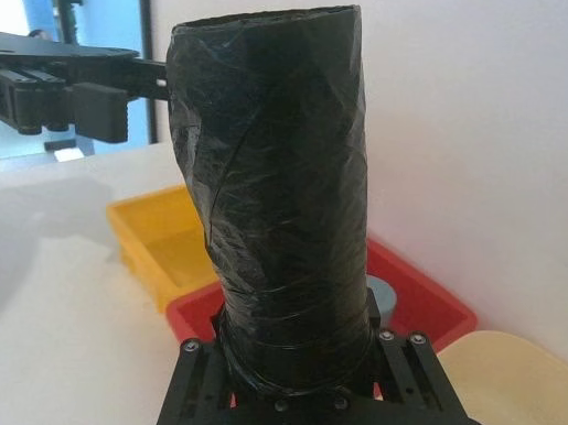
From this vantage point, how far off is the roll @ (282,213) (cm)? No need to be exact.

10

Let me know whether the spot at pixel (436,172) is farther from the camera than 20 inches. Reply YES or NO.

NO

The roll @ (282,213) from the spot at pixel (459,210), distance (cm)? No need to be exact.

37

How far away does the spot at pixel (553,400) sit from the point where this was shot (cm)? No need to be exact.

36

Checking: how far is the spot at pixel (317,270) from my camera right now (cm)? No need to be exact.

11

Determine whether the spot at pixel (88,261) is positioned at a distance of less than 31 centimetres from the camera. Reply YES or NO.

NO

